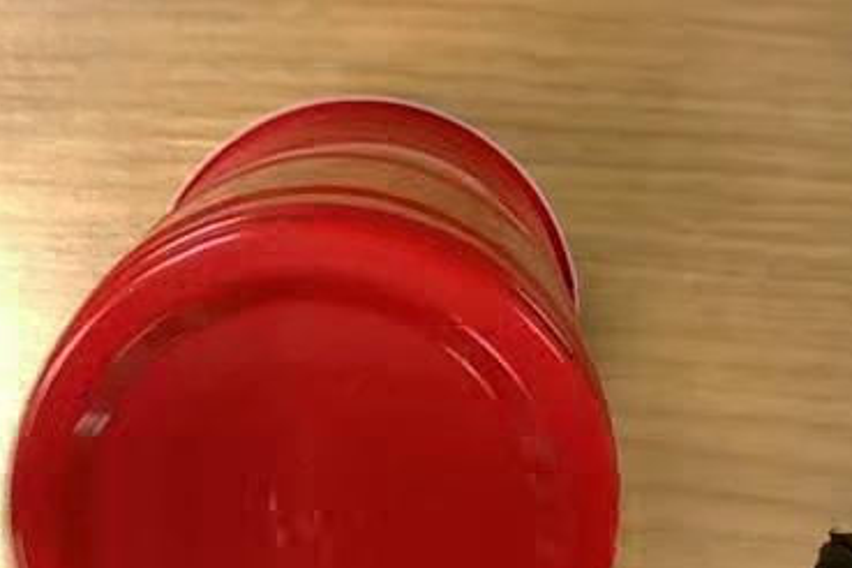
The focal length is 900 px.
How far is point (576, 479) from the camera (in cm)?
9.2
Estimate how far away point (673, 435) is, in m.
0.20
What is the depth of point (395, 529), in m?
0.09
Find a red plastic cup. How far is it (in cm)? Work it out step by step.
Pixel: (312, 504)
Opposite edges: (13, 530), (598, 388)
Span in pixels = sqrt((598 - 13)^2 + (530 - 388)^2) = 602 px
Actual span ≈ 6.2 cm
Distance = focal length * actual span / span in pixels = 900 * 6.2 / 602 = 9.3 cm
